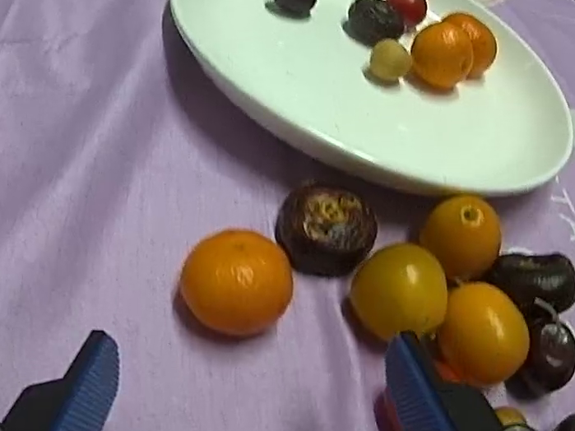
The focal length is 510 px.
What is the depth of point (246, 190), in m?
0.22
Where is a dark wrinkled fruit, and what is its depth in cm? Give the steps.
Pixel: (325, 229)
Endpoints: (276, 223), (375, 239)
Apparent span = sqrt((375 - 276)**2 + (239 - 223)**2) = 100 px
Actual span ~ 3.9 cm
Depth = focal length * actual span / apparent span = 510 * 3.9 / 100 = 19.9 cm
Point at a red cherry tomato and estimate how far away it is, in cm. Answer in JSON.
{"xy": [407, 2], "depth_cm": 32.0}
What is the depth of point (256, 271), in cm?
16.2
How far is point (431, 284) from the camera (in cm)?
16.7
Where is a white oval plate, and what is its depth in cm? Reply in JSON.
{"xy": [498, 136], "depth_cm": 28.1}
